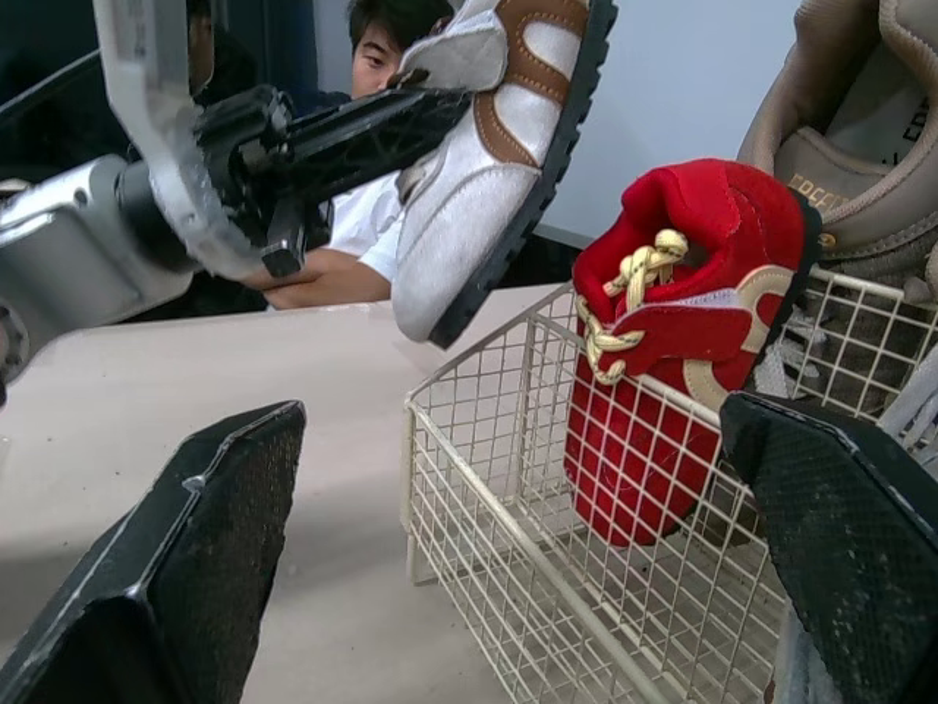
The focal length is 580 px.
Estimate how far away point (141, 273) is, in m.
0.228
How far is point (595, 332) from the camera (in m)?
0.222
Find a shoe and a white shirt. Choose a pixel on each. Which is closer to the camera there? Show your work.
Shoe: at (669, 321), depth ≈ 19.1 cm
White shirt: at (367, 213), depth ≈ 94.0 cm
Compare the depths: 19.1 < 94.0
Closer: shoe
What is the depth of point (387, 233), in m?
0.920
